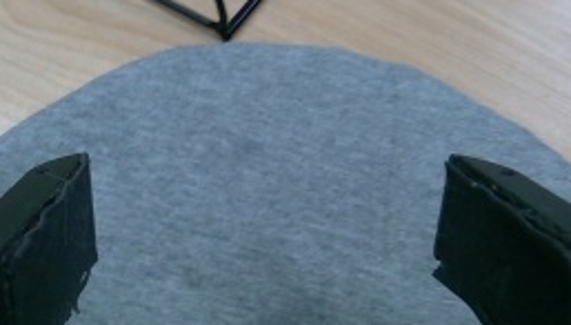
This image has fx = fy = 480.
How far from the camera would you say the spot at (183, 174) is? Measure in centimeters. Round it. Approx. 15cm
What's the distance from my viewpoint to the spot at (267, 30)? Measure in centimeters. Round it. Approx. 19cm
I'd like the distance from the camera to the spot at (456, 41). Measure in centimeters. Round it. Approx. 21cm
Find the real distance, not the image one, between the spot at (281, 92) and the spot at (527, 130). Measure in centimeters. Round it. Approx. 10cm
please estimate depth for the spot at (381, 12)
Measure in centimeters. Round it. Approx. 21cm
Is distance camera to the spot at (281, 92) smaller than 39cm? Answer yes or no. Yes
